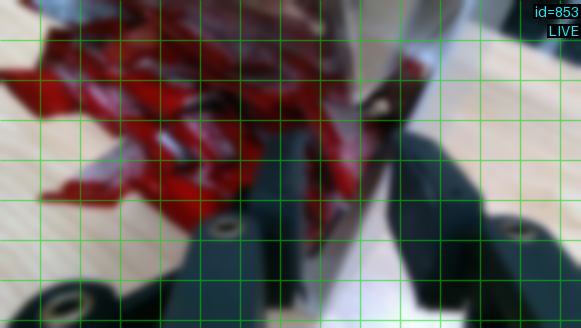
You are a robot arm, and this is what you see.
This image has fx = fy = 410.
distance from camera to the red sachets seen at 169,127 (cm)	12.9
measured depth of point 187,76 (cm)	14.1
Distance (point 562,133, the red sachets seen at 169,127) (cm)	28.0
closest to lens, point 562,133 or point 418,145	point 418,145
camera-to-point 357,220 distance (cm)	15.0
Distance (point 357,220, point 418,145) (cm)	6.2
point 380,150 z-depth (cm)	12.5
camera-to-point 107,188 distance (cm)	11.9
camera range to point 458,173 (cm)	8.1
